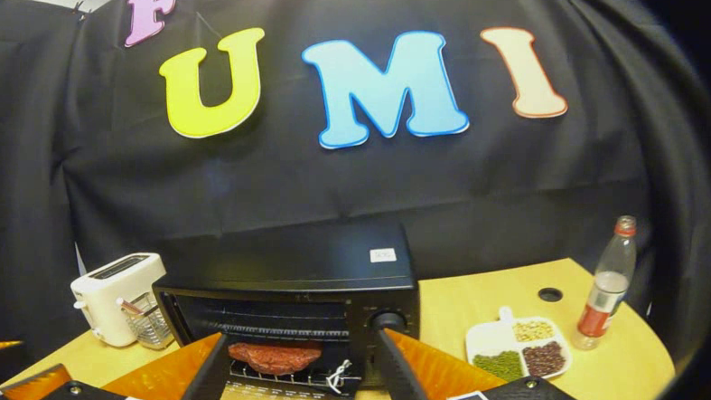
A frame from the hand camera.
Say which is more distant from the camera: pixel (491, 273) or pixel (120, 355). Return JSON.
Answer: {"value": "pixel (491, 273)"}
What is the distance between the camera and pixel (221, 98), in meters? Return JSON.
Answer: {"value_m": 0.66}
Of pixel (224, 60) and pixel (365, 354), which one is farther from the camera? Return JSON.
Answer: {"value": "pixel (224, 60)"}
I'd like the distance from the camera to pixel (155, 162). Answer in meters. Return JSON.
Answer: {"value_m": 0.69}
